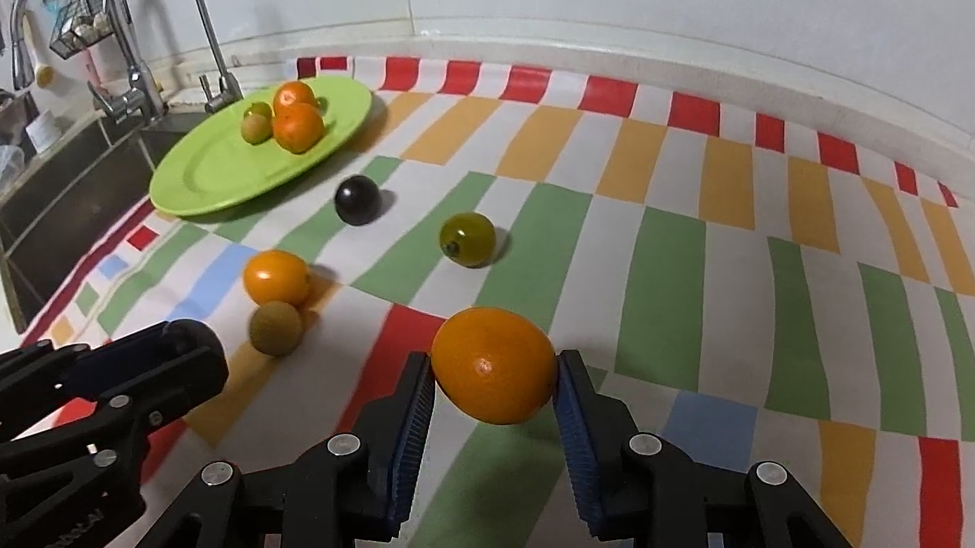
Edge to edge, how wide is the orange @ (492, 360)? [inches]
1.3 in
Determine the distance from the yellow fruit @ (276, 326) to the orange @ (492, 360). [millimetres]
126 mm
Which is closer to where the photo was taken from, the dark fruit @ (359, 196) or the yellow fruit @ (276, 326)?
The yellow fruit
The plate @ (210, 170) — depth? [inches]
12.7 in
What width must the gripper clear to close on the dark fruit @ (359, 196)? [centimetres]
2.8 cm
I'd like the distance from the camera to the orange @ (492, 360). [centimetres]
10.2 cm
